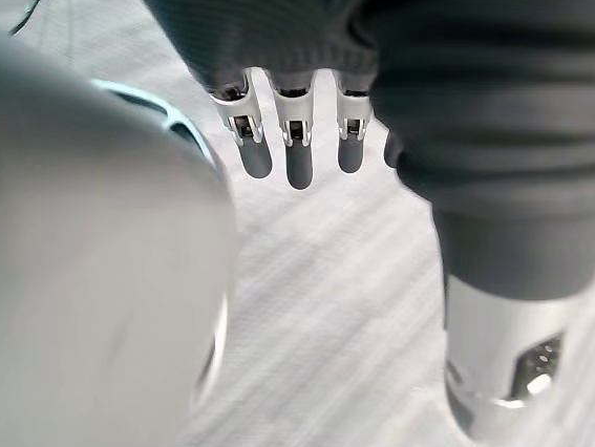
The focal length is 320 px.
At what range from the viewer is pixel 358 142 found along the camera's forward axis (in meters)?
0.165

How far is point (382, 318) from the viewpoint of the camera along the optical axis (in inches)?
25.94

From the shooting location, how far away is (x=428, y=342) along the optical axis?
2.308 feet

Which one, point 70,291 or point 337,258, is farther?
point 337,258

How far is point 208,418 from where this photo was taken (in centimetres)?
50.9

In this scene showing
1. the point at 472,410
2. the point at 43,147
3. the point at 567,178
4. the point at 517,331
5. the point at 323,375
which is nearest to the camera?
the point at 567,178

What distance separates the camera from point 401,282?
0.688 metres

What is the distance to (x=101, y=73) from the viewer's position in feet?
1.676

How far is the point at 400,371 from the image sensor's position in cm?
66.4

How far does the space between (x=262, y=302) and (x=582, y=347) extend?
1036 mm

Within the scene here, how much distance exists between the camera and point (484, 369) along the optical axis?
8.1 centimetres

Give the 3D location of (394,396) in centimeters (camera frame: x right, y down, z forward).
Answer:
(20.4, 36.2, 65.2)

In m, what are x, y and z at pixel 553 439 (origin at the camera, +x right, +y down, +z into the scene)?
(0.725, 0.611, 0.840)

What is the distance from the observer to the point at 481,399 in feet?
0.294

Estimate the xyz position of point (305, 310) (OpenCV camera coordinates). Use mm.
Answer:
(17, 162, 593)

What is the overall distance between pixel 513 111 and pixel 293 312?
1.873 feet

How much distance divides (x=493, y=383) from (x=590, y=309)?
4.125 feet

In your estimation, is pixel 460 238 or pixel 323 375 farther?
pixel 323 375

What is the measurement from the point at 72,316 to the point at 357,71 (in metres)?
0.174

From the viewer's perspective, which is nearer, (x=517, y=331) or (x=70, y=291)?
(x=517, y=331)

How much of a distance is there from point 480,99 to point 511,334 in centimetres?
5.3

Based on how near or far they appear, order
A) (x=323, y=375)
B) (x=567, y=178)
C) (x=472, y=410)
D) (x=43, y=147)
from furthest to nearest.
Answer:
1. (x=323, y=375)
2. (x=43, y=147)
3. (x=472, y=410)
4. (x=567, y=178)
